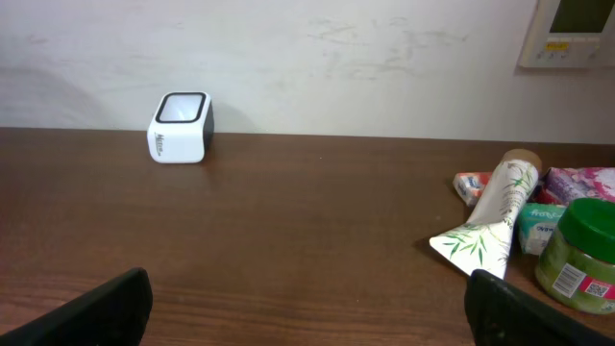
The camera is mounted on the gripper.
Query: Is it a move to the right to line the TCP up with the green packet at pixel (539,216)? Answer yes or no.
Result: Yes
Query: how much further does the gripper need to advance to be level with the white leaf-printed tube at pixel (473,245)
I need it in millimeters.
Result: 185 millimeters
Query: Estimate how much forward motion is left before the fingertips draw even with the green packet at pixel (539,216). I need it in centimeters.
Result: 23.2 centimeters
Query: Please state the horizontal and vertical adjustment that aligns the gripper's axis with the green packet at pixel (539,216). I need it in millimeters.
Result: Right 268 millimeters, then down 122 millimeters
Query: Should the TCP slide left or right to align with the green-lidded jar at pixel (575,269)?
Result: Right
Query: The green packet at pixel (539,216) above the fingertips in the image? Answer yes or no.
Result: Yes
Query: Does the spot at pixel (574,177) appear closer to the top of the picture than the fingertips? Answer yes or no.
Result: Yes
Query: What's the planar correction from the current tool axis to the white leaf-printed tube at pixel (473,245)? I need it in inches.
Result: Right 6.7 inches, then down 5.0 inches
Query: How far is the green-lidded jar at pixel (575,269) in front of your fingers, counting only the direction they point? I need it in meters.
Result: 0.138 meters
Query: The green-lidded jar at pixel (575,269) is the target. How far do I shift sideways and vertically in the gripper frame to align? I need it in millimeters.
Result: Right 233 millimeters, then down 116 millimeters
